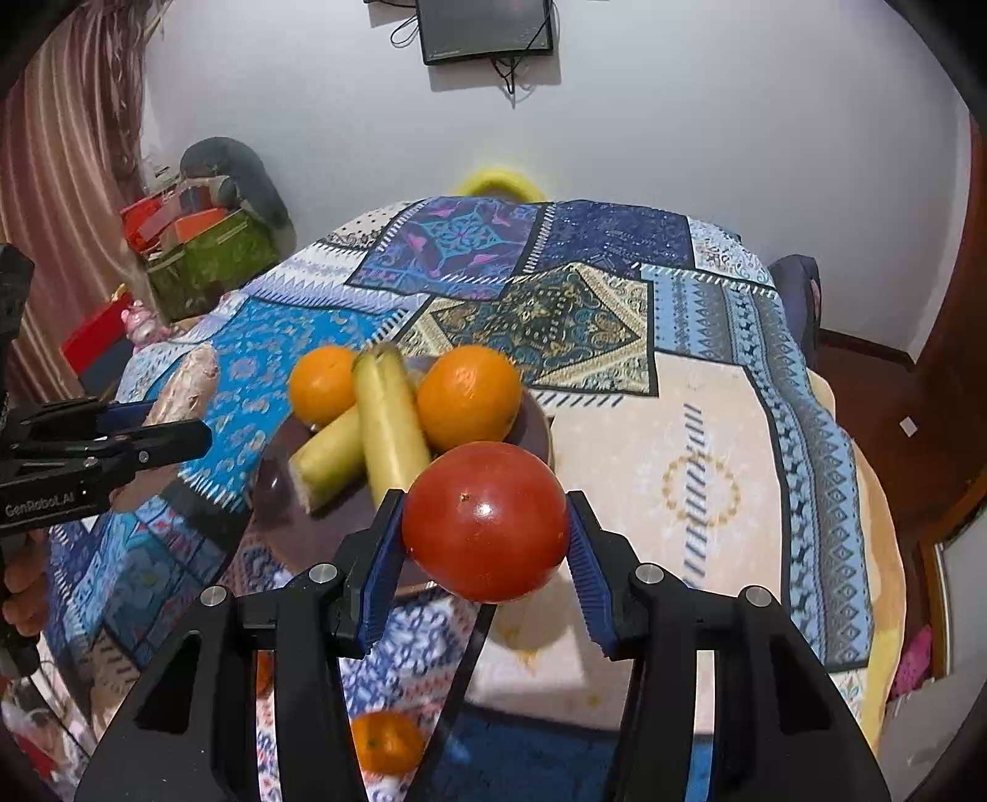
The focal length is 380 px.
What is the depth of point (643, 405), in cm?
25.7
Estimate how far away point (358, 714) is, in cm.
13.2
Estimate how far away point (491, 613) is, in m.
0.170
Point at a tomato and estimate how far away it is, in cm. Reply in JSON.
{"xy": [485, 522], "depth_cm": 9.1}
